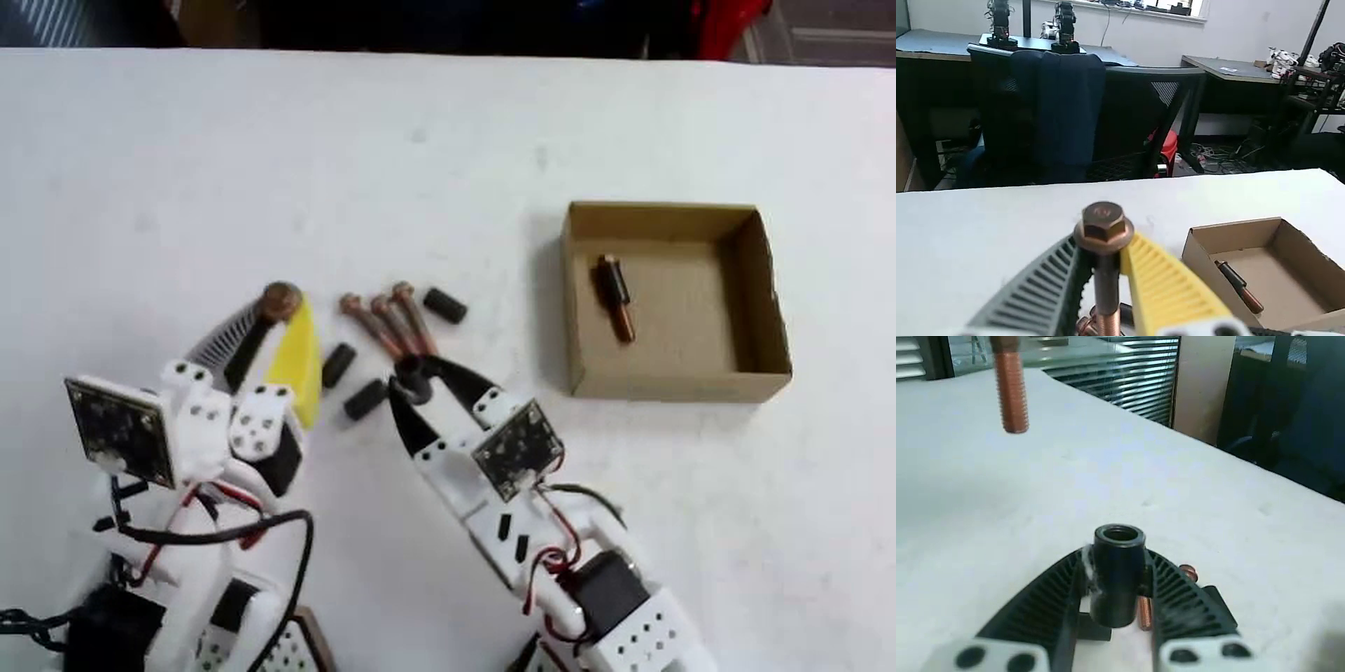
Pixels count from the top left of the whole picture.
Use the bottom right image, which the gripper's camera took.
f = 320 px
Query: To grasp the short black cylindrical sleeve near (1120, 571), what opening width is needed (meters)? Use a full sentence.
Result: In reality, the short black cylindrical sleeve near (1120, 571) is 0.018 meters wide.
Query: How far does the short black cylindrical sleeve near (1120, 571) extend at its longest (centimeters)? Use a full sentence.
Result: At its longest, the short black cylindrical sleeve near (1120, 571) measures roughly 4.1 centimeters.
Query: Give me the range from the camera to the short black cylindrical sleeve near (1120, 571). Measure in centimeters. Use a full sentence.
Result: The short black cylindrical sleeve near (1120, 571) is at a depth of 11.7 centimeters.
